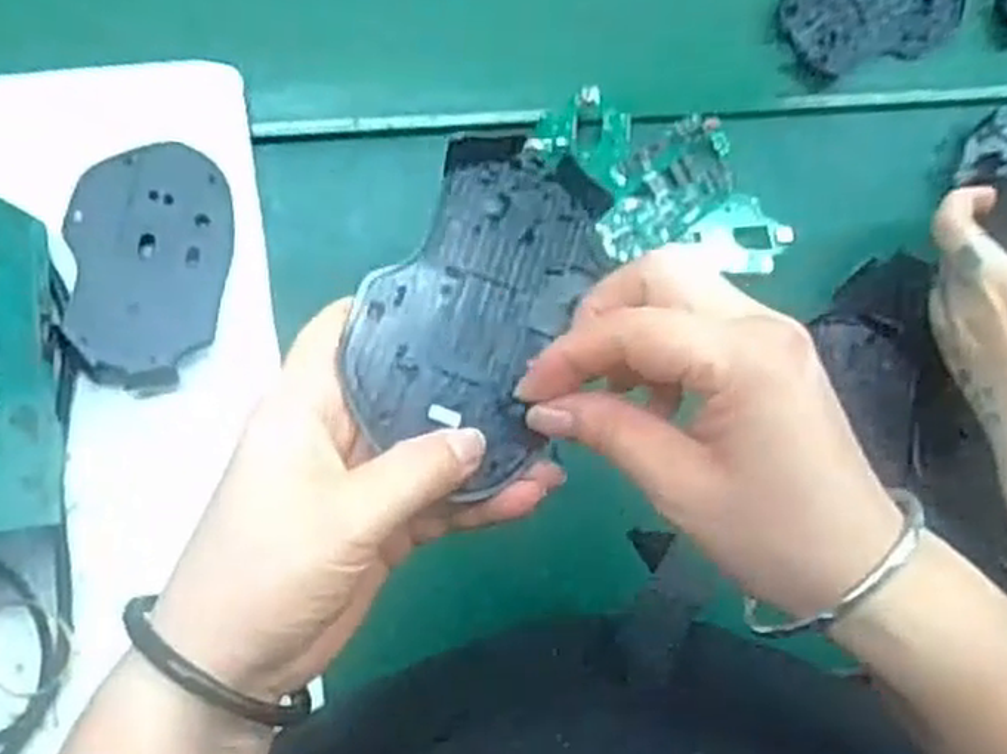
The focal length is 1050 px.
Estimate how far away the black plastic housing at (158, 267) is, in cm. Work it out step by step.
Endpoints: (146, 144), (146, 394)
True size: about 11.8 cm
Size in pixels = 394 - 144 = 250 px
Depth = focal length * true size / size in pixels = 1050 * 11.8 / 250 = 49.6 cm
